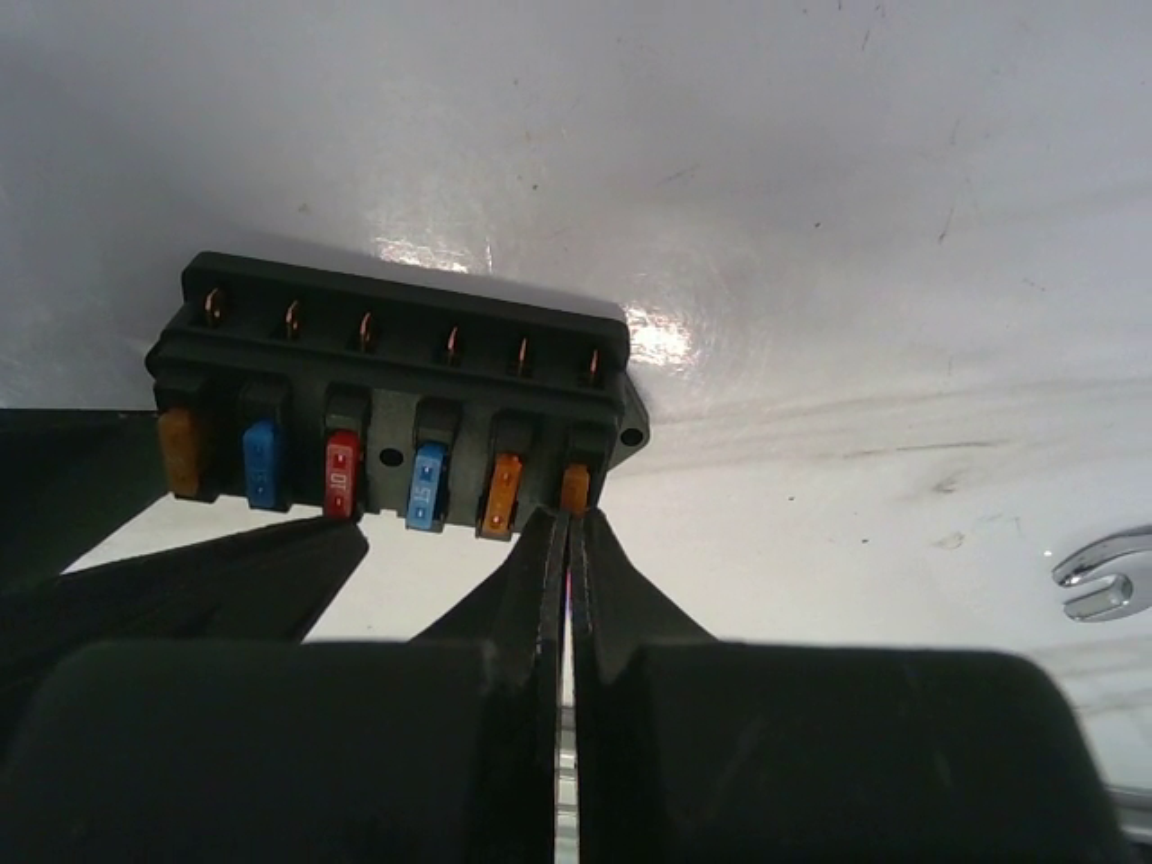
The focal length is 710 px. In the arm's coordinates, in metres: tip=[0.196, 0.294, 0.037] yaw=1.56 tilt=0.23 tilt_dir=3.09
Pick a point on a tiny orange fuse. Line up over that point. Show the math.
Tiny orange fuse: pixel (506, 476)
Going straight down, the gripper lands at: (557, 423)
Error right in the image ≈ -0.009 m
Error up in the image ≈ 0.013 m (measured in the arm's xy plane; from this camera angle, the point appears below the landing spot)
Image right, in the arm's axes = (cos(yaw), sin(yaw)) = (cos(1.56), sin(1.56)) = (0.011, 1.000)
Image up, in the arm's axes = (-sin(yaw), cos(yaw)) = (-1.000, 0.011)
Move = error right × image right + error up × image up = -0.009 × (0.011, 1.000) + 0.013 × (-1.000, 0.011) = (-0.013, -0.009) m
Target = tip + move = (0.196, 0.294) + (-0.013, -0.009) = (0.183, 0.285) m
Distance to move = √((-0.013)² + (-0.009)²) = 0.016 m
Lined up before moving (within 0.02 m)? 0.016 < 0.02, so yes
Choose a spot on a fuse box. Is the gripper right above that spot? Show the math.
Fuse box: pixel (346, 395)
Going straight down, the gripper lands at: (557, 423)
Error right in the image ≈ -0.039 m
Error up in the image ≈ 0.028 m
Image right, in the arm's axes = (cos(yaw), sin(yaw)) = (cos(1.56), sin(1.56)) = (0.011, 1.000)
Image up, in the arm's axes = (-sin(yaw), cos(yaw)) = (-1.000, 0.011)
Move = error right × image right + error up × image up = -0.039 × (0.011, 1.000) + 0.028 × (-1.000, 0.011) = (-0.028, -0.039) m
Target = tip + move = (0.196, 0.294) + (-0.028, -0.039) = (0.168, 0.255) m
Distance to move = √((-0.028)² + (-0.039)²) = 0.048 m
Lined up (within 0.02 m)? 0.048 ≥ 0.02, so no
